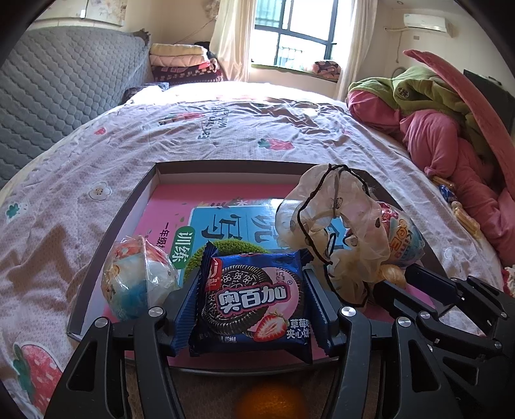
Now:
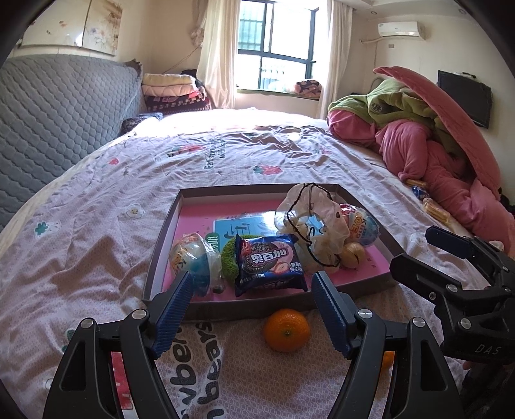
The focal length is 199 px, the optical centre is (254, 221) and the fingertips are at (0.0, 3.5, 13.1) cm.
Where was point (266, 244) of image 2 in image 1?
[253, 270]
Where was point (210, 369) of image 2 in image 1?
out of view
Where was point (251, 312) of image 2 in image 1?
[218, 377]
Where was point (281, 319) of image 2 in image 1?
[263, 408]
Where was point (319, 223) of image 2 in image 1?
[345, 230]
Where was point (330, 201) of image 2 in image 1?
[366, 198]
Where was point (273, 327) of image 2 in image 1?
[250, 415]
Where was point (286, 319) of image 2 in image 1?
[271, 408]
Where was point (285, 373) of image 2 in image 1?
out of view
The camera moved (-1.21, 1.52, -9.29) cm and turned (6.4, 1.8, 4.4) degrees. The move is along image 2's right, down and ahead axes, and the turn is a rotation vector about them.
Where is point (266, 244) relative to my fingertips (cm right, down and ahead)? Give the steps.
Same point in image 1: (253, 270)
Lens distortion: small
With the camera's turn undone = (253, 270) rotated by (-6.4, -1.8, -4.4) degrees = (251, 295)
Disparity in y = 295 - 244 = 51 px
Pixels from centre = 295 - 221 = 74 px
Depth = (focal length * move down - pixels from centre * move ahead) / disparity = (199 * 1.52 - 74 * (-9.29)) / 51 = (302.48 - (-687.46)) / 51 = 989.94 / 51 = 19.4 cm
Right of the camera = (x - centre x) * depth / focal length = (266 - 254) * 19.4 / 199 = 1.2 cm
Down from the camera = (y - centre y) * depth / focal length = (244 - 221) * 19.4 / 199 = 2.2 cm
Offset = (right, down, depth) - fingertips = (1.2, 2.2, 19.4) - (0.0, 3.5, 13.1) = (1.2, -1.3, 6.3) cm
Between the fingers? no
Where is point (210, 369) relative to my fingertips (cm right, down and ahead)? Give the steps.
Same point in image 1: out of view, so can't triangulate
Depth ≈ 12.7 cm
Right of the camera ≈ -3.6 cm
Down from the camera ≈ 12.1 cm
Offset = (right, down, depth) - fingertips = (-3.6, 12.1, 12.7) - (0.0, 3.5, 13.1) = (-3.6, 8.6, -0.4) cm
Between the fingers? no
